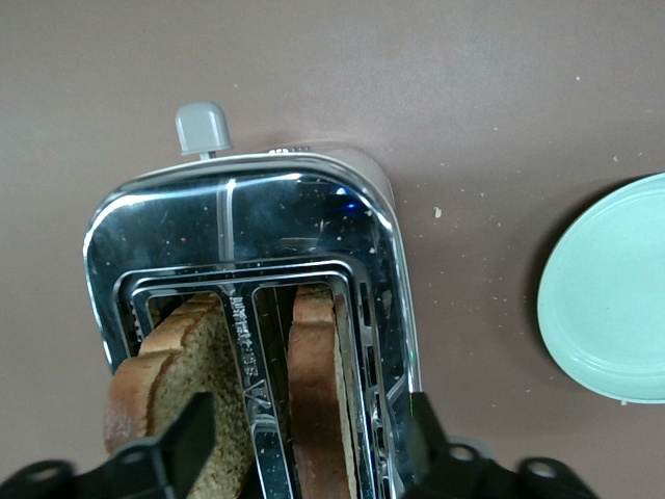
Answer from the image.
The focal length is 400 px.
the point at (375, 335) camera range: 17.9cm
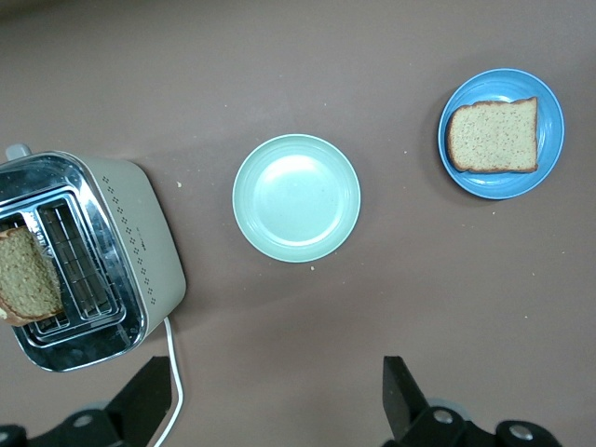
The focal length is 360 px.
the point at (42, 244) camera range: 40.4cm
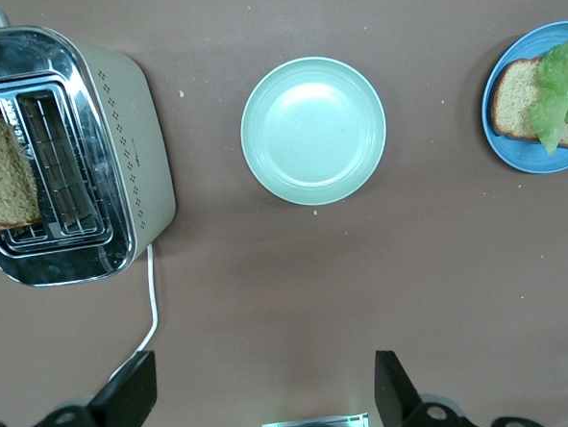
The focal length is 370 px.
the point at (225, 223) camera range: 56.8cm
